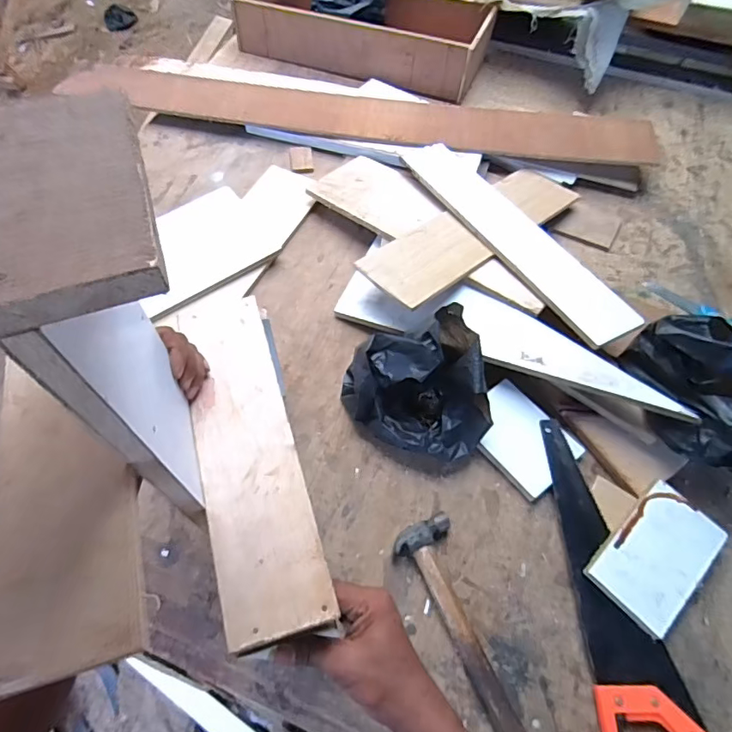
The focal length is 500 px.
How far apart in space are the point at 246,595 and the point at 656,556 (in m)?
0.496

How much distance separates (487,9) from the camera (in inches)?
41.53

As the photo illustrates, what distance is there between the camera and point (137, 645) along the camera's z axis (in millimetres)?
269

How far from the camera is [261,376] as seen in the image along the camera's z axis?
50.4cm

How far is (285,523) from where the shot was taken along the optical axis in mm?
430

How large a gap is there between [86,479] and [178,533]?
36.4 centimetres

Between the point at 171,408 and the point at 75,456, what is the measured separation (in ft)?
0.504

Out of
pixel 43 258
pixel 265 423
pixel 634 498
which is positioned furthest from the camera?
pixel 634 498

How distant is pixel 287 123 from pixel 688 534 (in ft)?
3.167

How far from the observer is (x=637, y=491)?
0.671 m

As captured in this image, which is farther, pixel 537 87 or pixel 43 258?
pixel 537 87

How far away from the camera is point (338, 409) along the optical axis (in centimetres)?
73.3

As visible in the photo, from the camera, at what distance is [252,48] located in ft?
3.705

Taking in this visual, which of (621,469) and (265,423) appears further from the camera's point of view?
(621,469)

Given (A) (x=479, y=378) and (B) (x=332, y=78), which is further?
(B) (x=332, y=78)

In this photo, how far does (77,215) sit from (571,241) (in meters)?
0.880

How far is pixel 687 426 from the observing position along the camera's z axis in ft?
2.156

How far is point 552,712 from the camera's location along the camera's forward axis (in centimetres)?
57.2

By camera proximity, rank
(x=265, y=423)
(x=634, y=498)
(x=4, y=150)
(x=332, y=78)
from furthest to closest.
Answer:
(x=332, y=78) > (x=634, y=498) > (x=265, y=423) > (x=4, y=150)

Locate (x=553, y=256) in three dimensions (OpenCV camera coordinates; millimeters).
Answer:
(302, -178, 810)

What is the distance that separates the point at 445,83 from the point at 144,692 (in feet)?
5.246

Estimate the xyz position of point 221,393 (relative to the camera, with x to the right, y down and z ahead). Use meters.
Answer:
(-0.144, 0.027, 0.491)

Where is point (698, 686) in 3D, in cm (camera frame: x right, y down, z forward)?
(37.1, 35.6, 59.3)
